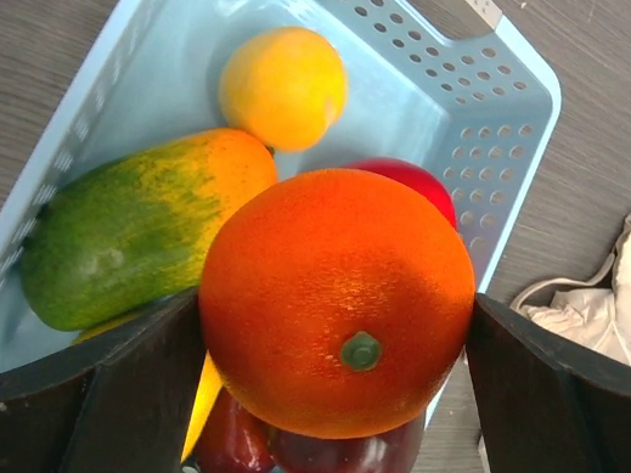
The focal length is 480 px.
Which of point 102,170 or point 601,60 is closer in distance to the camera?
point 102,170

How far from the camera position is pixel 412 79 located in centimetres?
30.8

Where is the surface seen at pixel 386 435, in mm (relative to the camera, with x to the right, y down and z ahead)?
(31, 89, 208)

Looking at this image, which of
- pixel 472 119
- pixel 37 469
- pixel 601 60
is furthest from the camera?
pixel 601 60

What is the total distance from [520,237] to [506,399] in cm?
30.3

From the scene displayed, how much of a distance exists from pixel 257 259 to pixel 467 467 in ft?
1.162

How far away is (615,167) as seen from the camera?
427mm

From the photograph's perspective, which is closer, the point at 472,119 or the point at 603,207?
the point at 472,119

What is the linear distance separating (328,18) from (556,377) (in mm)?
255

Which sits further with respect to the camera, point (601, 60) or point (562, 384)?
point (601, 60)

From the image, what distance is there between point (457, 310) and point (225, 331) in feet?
0.195

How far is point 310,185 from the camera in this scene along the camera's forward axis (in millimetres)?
121

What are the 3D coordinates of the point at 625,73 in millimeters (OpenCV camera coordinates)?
(284, -149, 419)

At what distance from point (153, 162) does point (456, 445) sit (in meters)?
0.318

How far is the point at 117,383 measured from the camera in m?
0.090

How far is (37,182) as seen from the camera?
0.524 ft

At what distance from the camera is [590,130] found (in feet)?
1.330

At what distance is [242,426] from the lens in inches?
9.41

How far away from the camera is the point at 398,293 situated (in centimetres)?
11.4

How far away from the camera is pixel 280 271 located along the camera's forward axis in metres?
0.113

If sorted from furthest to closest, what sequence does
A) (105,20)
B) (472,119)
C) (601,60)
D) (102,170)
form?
(601,60) → (472,119) → (105,20) → (102,170)

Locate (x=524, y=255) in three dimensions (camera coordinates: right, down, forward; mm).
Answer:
(173, 16, 385)

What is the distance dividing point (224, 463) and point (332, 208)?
7.02 inches
